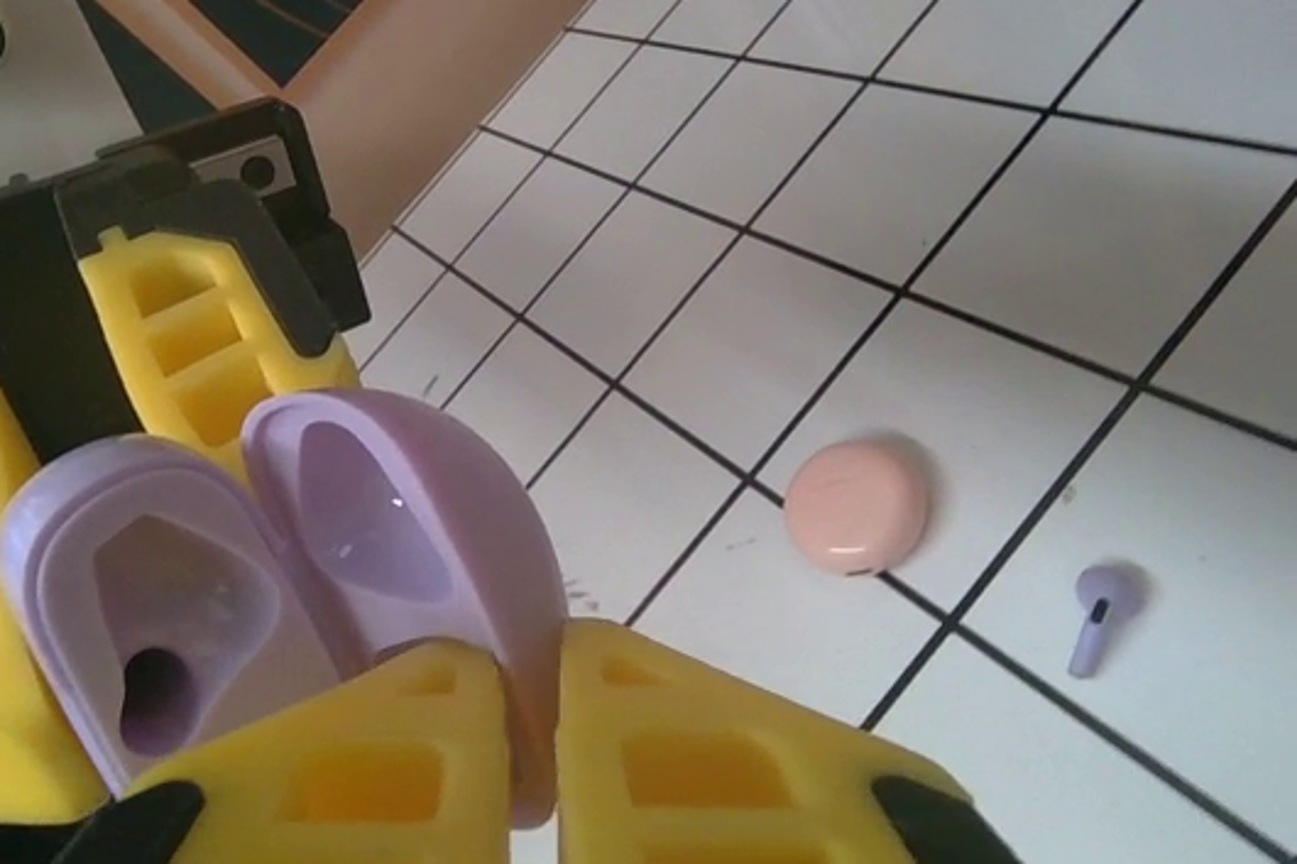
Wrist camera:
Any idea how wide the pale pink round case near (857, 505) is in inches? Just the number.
2.0
